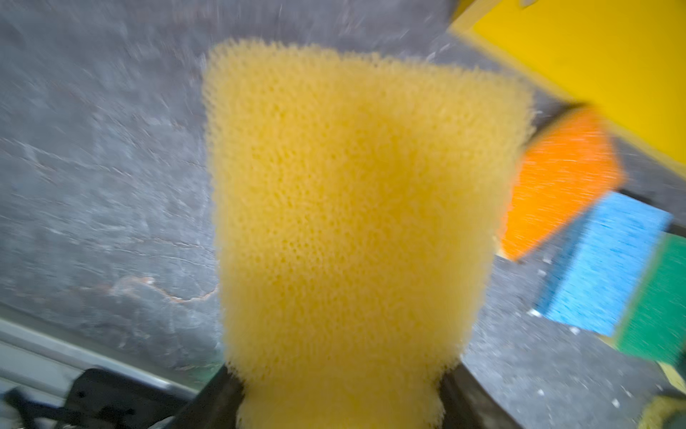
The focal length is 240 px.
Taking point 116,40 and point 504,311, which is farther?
point 504,311

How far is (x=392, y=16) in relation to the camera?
0.18 m

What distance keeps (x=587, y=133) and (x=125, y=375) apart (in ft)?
1.40

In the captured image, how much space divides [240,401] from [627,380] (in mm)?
415

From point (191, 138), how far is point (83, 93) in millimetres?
76

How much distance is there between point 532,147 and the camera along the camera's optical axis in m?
0.19

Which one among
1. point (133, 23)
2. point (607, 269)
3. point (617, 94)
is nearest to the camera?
point (133, 23)

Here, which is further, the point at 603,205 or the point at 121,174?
the point at 603,205

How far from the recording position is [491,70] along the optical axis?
195 millimetres

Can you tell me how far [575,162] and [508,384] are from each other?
0.21 m

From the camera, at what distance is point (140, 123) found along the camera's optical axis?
177 mm

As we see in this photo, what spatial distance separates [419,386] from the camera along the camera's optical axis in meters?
0.06

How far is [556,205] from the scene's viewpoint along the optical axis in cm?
19.9

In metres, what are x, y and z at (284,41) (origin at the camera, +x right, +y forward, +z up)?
(-0.042, 0.177, 0.111)

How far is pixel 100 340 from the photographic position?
0.20m

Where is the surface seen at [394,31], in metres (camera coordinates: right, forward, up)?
(0.040, 0.183, 0.122)

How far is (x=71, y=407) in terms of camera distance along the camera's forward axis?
0.20m
